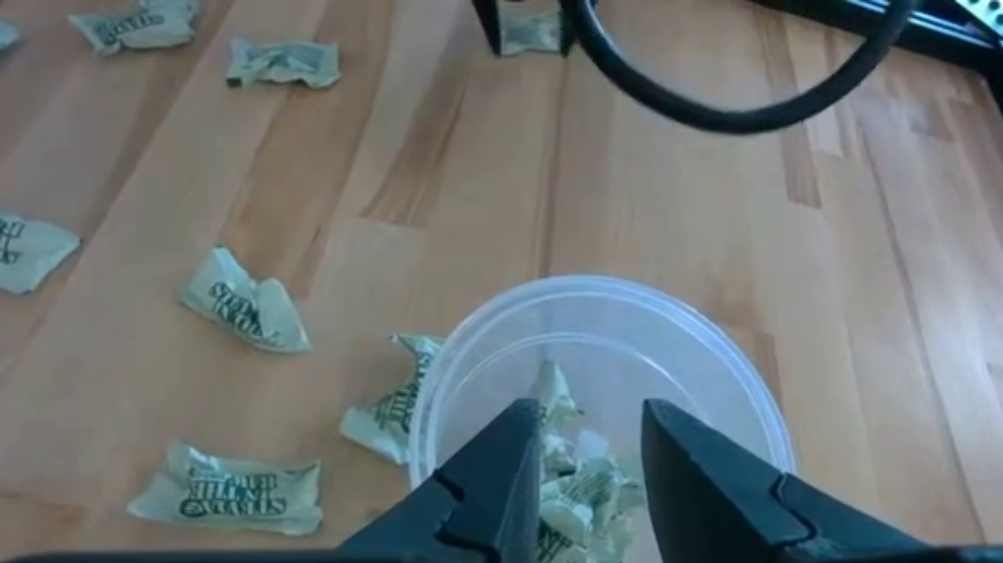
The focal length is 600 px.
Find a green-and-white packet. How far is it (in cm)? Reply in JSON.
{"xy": [248, 305], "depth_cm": 23.3}
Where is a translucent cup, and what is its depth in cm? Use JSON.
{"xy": [638, 349], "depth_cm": 20.0}
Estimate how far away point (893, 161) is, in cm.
39.9
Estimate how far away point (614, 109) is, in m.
0.355
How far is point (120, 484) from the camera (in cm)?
20.0
